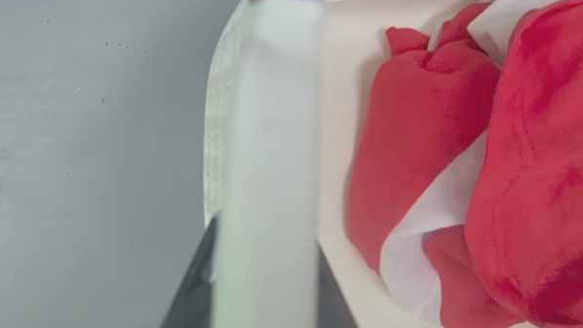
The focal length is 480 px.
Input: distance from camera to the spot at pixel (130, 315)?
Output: About 405mm
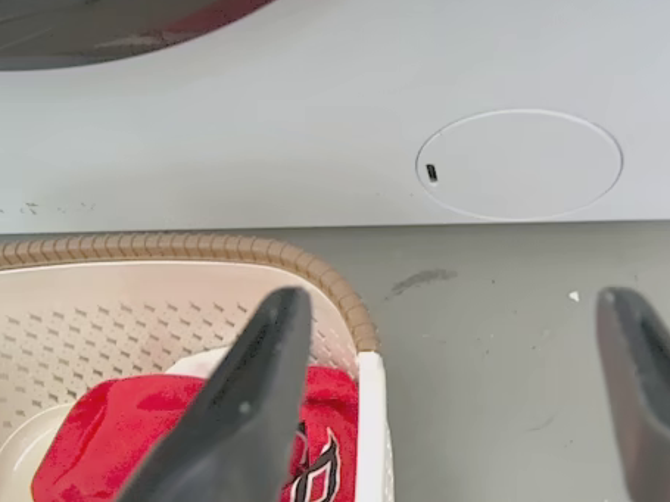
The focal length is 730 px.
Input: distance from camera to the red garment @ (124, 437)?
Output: About 380mm
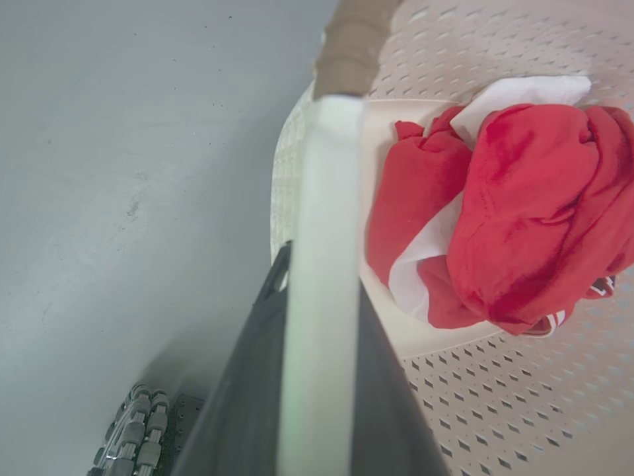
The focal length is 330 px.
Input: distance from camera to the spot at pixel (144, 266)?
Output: About 414mm
